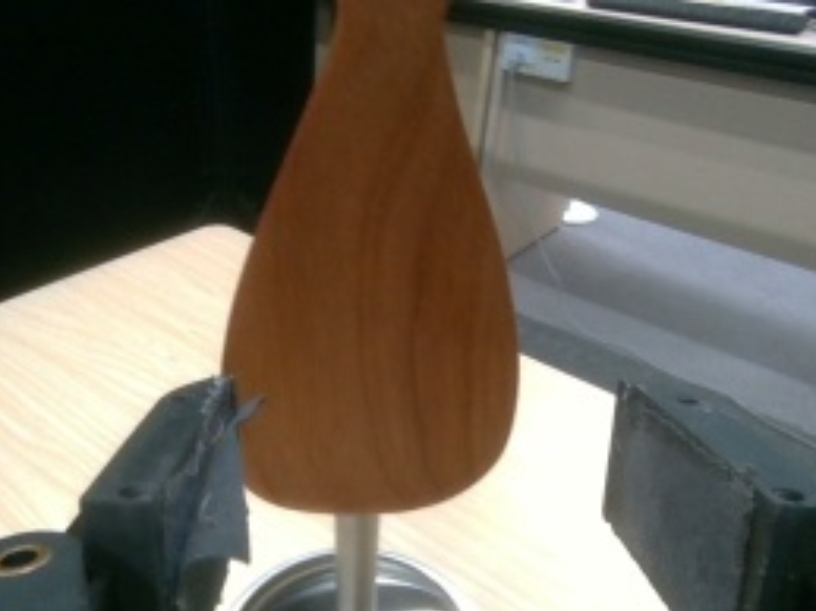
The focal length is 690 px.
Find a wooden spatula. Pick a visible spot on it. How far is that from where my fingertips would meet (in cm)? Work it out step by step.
Where the fingertips would meet: at (415, 417), depth ≈ 11.2 cm
Wooden spatula: at (370, 344), depth ≈ 16.7 cm
Forward = object depth - fingertip depth = 16.7 - 11.2 = 5.5 cm
Right of the fingertips ≈ -0.7 cm
Down from the fingertips ≈ -1.4 cm
Straight-line distance = sqrt(forward^2 + right^2 + down^2) = sqrt(5.5^2 + (-0.7)^2 + (-1.4)^2) = 5.7 cm
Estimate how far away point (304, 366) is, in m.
0.17
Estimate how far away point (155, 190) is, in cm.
152.9
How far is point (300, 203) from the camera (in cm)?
15.0
